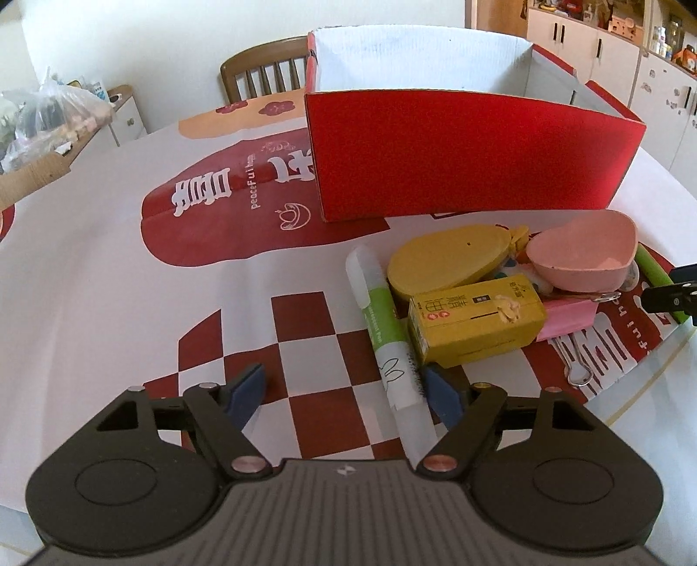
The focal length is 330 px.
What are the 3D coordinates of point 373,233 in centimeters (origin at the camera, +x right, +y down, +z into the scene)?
(2.1, -4.1, 23.4)

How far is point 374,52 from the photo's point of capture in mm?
296

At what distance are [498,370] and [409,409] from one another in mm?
60

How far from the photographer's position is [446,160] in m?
0.20

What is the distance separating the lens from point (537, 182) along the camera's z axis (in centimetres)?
21.3

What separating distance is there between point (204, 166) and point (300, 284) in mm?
221

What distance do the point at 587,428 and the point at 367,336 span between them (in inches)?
5.02

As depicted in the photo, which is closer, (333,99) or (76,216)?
(333,99)

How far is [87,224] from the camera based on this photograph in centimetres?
28.7

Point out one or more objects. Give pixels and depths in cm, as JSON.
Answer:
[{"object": "yellow carton", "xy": [475, 327], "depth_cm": 14.6}, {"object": "table", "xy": [109, 279], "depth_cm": 22.6}]

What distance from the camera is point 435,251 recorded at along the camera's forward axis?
185mm

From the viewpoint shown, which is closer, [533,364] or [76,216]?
[533,364]

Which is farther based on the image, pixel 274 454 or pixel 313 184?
pixel 313 184

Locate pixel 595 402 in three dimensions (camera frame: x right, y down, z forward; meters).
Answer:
(0.145, 0.065, 0.138)

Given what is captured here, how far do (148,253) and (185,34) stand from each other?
99.7cm

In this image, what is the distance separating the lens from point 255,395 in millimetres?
127

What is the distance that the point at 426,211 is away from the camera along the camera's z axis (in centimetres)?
24.0

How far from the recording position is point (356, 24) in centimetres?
86.9
